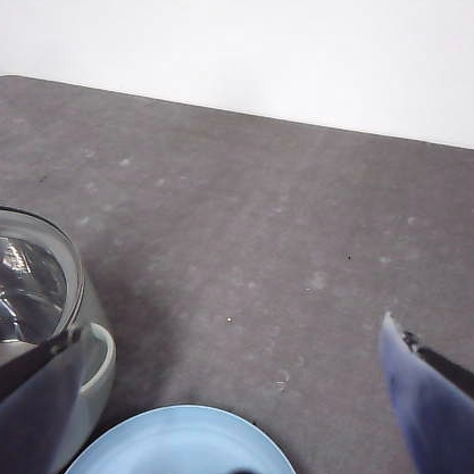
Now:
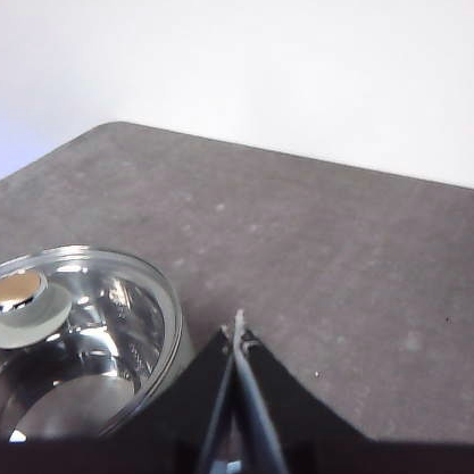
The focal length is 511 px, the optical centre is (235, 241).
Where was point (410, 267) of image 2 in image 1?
[315, 211]
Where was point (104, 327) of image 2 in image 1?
[1, 293]
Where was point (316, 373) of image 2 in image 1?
[229, 318]
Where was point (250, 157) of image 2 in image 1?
[154, 110]
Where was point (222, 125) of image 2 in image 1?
[122, 77]
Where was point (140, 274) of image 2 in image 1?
[34, 231]
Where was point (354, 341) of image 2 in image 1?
[263, 285]
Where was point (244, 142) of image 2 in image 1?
[148, 94]
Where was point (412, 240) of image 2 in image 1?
[316, 185]
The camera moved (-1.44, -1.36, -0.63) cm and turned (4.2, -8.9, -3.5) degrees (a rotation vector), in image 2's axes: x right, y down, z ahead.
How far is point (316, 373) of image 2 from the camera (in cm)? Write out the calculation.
Same point in image 1: (229, 318)
Lens distortion: small
Without the rotation = (229, 318) rotated by (-4.2, 8.9, 3.5) degrees = (303, 360)
Shift in x = 303 − 316 = -13 px
Pixels from centre = 303 − 235 = 68 px
Depth = (focal length × move right − pixels from centre × move ahead) / shift = (511 × (-1.44) − 68 × (-0.63)) / (-13) = (-735.84 − (-42.84)) / (-13) = -693 / (-13) = 53.3 cm
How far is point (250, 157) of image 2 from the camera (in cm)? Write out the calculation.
Same point in image 1: (154, 110)
Lens distortion: small
Without the rotation = (154, 110) rotated by (-4.2, 8.9, 3.5) degrees = (241, 148)
Shift in x = 241 − 250 = -9 px, too small to triangulate
Depth by eye ≈ 91.5 cm
